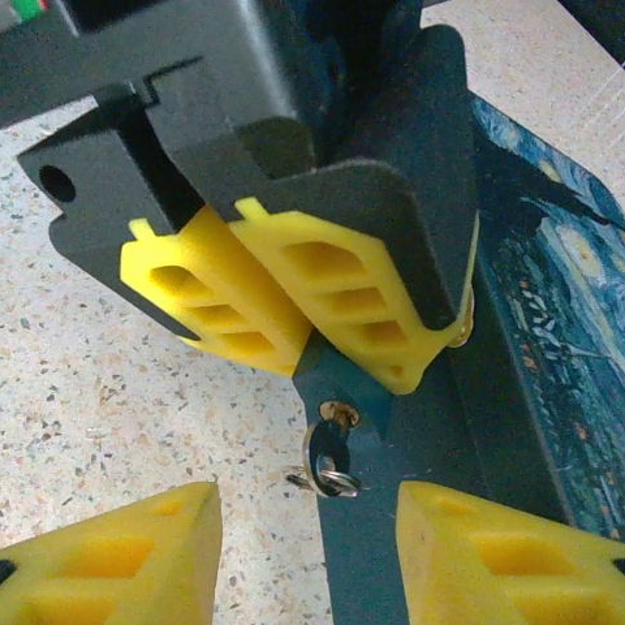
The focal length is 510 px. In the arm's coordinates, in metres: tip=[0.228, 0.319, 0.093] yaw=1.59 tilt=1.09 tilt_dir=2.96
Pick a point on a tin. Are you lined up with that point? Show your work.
Tin: pixel (560, 326)
Spot straight below the gripper: (309, 507)
Offset right in the image ≈ 0.062 m
Offset up in the image ≈ 0.045 m
Image right, in the arm's axes = (cos(yaw), sin(yaw)) = (cos(1.59), sin(1.59)) = (-0.019, 1.000)
Image up, in the arm's axes = (-sin(yaw), cos(yaw)) = (-1.000, -0.019)
Move = offset right × image right + offset up × image up = 0.062 × (-0.019, 1.000) + 0.045 × (-1.000, -0.019) = (-0.046, 0.061) m
New position = tip + move = (0.228, 0.319) + (-0.046, 0.061) = (0.182, 0.380) m
Distance to move = √((-0.046)² + 0.061²) = 0.076 m
Lined up (within 0.02 m)? 0.076 ≥ 0.02, so no
